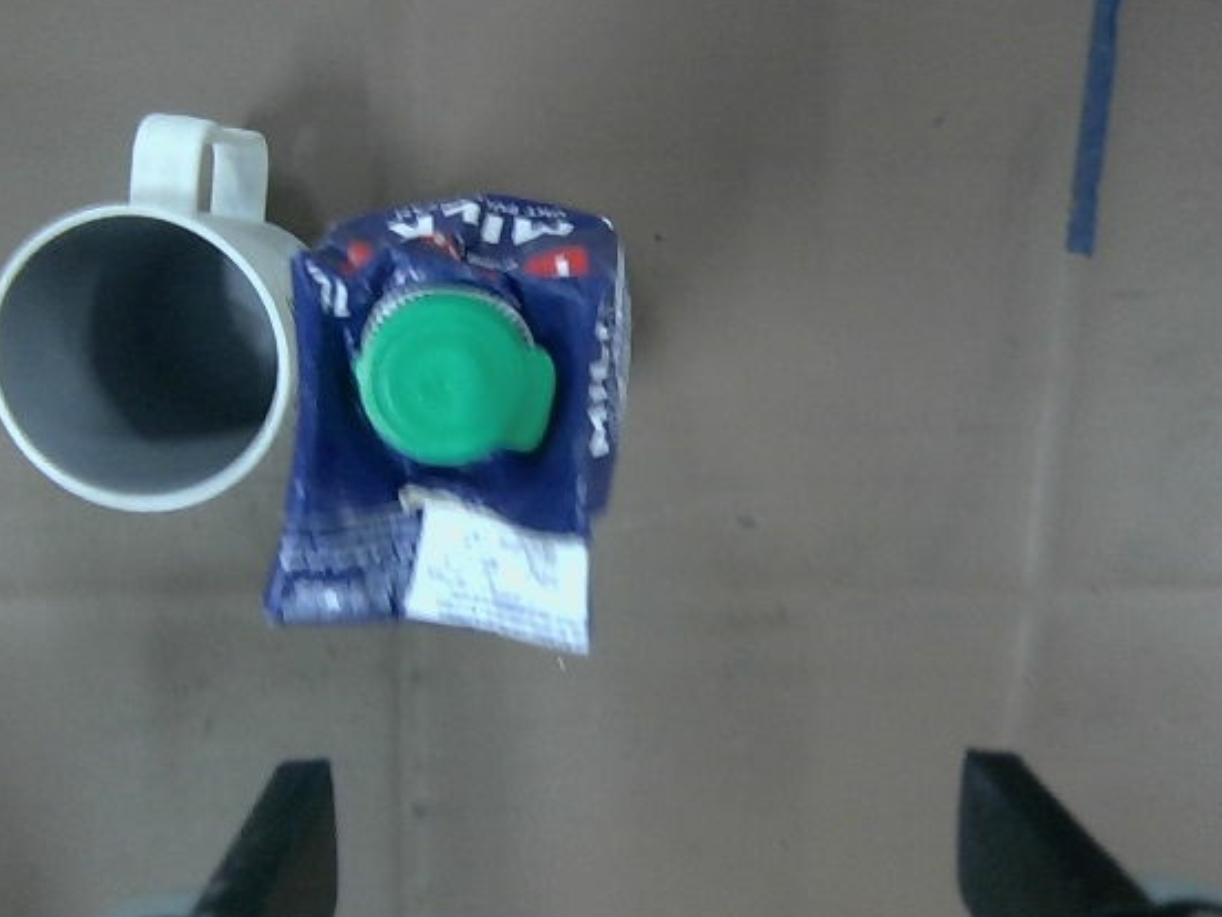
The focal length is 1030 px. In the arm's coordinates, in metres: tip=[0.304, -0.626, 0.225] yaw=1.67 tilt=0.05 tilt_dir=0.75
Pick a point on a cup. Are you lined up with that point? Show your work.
Cup: at (140, 322)
Going straight down, the gripper lands at: (583, 486)
Error right in the image ≈ -0.147 m
Error up in the image ≈ 0.065 m
Image right, in the arm's axes = (cos(yaw), sin(yaw)) = (cos(1.67), sin(1.67)) = (-0.099, 0.995)
Image up, in the arm's axes = (-sin(yaw), cos(yaw)) = (-0.995, -0.099)
Move = error right × image right + error up × image up = -0.147 × (-0.099, 0.995) + 0.065 × (-0.995, -0.099) = (-0.050, -0.153) m
Goal = tip + move = (0.304, -0.626) + (-0.050, -0.153) = (0.254, -0.779) m
Length of the move = √((-0.050)² + (-0.153)²) = 0.161 m
Lined up (within 0.02 m)? 0.161 ≥ 0.02, so no
